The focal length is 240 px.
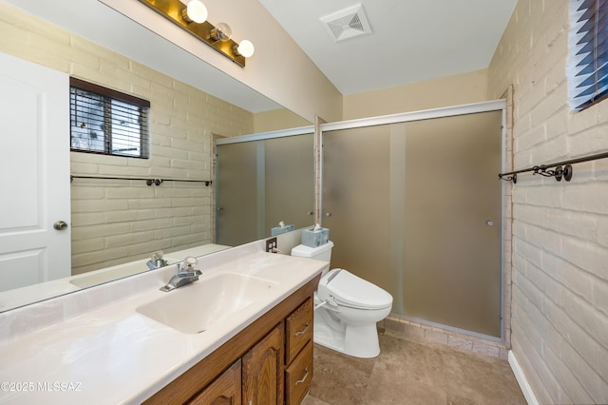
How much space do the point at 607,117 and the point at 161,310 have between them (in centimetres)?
163

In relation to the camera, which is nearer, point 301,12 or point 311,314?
point 311,314

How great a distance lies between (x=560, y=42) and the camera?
1023mm

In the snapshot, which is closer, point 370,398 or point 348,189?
point 370,398

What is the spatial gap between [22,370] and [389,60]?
2.67 m

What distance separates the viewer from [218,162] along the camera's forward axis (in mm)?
1302

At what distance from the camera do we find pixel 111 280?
2.74 feet

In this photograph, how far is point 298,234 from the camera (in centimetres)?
197

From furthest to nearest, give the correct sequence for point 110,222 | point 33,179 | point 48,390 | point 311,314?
point 311,314 → point 110,222 → point 33,179 → point 48,390

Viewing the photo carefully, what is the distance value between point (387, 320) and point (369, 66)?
2.30 metres

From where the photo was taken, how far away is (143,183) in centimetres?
95

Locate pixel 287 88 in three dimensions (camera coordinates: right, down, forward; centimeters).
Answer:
(-13, -88, 183)

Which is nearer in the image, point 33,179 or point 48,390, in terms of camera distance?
point 48,390

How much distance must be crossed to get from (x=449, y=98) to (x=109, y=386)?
2.99 m

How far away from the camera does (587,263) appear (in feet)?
2.82

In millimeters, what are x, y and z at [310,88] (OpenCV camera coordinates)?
(56, -1028, 2146)

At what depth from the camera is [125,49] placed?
0.88 m

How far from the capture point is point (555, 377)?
106cm

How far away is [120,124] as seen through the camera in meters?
0.87

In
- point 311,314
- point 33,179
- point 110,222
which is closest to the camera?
point 33,179

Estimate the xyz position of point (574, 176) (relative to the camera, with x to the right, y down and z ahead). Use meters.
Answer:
(1.07, -0.10, 0.94)

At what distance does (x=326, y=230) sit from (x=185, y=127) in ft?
4.21

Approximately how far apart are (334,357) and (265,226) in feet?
3.51
